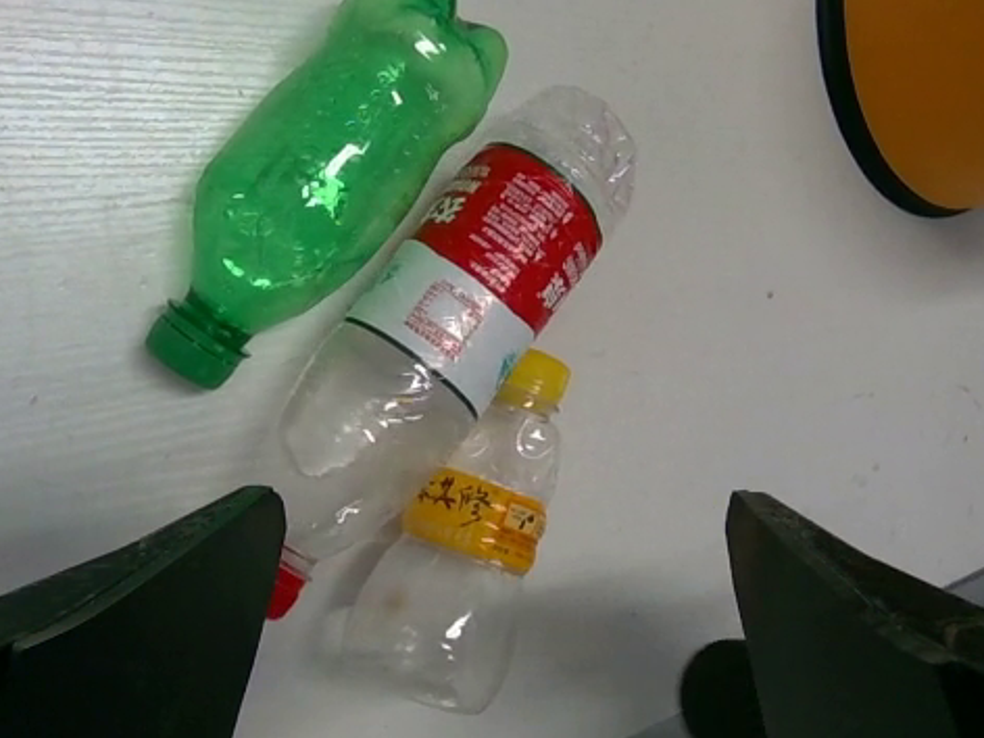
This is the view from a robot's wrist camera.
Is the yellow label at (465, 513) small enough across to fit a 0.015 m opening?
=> No
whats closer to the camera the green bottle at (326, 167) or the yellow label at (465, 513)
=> green bottle
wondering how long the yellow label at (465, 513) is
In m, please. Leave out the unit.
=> 0.051
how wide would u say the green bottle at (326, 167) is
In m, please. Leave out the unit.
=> 0.059
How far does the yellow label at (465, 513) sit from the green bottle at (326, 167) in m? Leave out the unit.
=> 0.136
